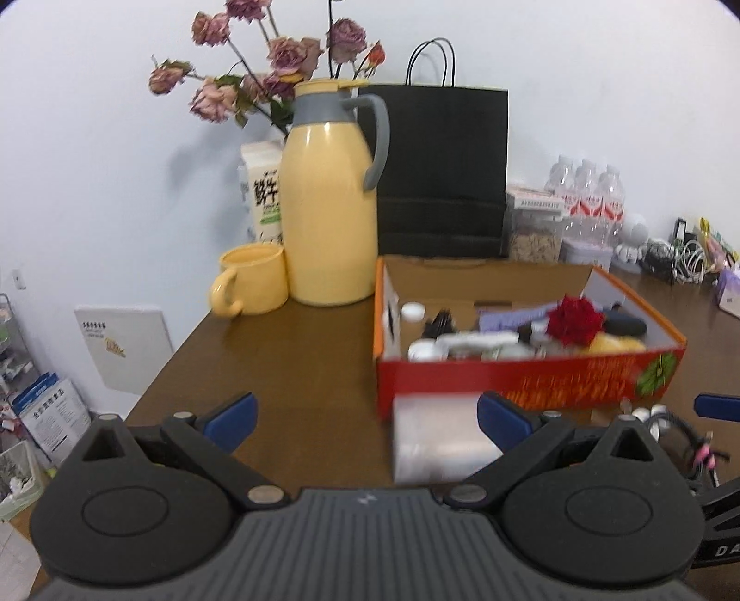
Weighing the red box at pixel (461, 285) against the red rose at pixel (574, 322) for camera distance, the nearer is the red rose.
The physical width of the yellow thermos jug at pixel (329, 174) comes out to 5.1 in.
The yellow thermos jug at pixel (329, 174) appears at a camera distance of 16.0 in.
